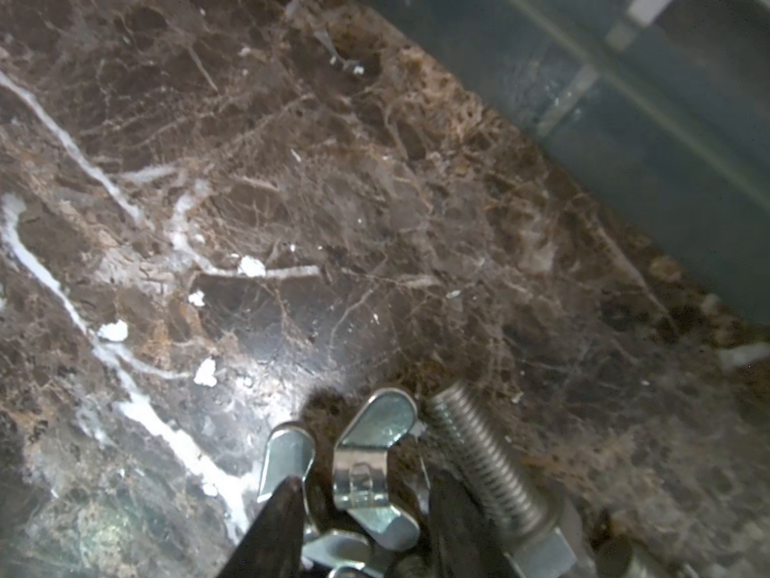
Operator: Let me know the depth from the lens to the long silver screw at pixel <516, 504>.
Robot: Somewhere near 92 mm.
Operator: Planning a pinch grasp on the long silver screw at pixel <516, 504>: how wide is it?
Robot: About 15 mm.
